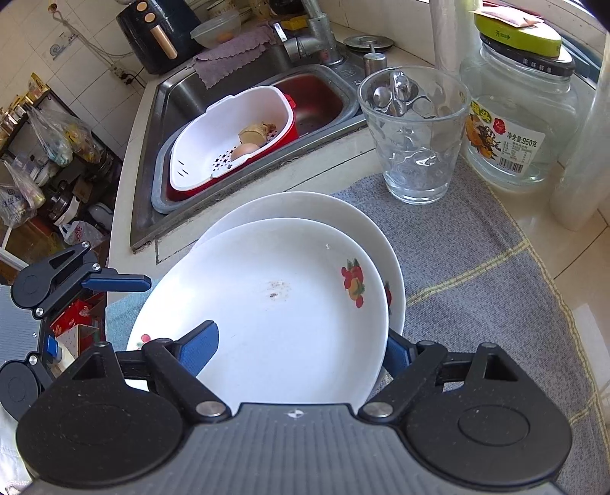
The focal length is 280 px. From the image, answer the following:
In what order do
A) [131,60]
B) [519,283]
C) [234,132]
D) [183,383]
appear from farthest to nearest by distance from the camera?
[131,60]
[234,132]
[519,283]
[183,383]

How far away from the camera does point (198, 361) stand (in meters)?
0.109

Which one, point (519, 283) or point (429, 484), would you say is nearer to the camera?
point (429, 484)

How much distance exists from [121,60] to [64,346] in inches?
66.04

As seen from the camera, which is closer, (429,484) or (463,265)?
(429,484)

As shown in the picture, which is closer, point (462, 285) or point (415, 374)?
point (415, 374)

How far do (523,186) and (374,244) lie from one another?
6.81 inches

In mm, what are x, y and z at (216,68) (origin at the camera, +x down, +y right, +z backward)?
(-556, -226, -656)

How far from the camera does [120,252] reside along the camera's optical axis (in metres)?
0.343

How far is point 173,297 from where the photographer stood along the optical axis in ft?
0.558

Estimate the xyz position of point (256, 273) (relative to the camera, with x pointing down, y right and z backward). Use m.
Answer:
(0.007, -0.023, -0.167)

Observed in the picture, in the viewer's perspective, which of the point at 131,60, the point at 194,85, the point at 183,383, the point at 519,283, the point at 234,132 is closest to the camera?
the point at 183,383

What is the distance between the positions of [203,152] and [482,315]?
0.479 m

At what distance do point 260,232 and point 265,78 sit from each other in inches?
28.88

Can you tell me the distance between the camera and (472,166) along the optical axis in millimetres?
223

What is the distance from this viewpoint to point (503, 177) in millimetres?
195

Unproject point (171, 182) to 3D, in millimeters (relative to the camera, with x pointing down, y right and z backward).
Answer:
(-115, -181, -376)

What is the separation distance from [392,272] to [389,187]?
0.108 meters

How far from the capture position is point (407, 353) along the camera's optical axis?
9.7 centimetres

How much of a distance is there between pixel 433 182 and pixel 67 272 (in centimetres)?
30.4

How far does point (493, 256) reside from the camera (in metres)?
0.184

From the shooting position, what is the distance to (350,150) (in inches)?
11.07

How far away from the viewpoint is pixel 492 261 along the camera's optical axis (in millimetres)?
183
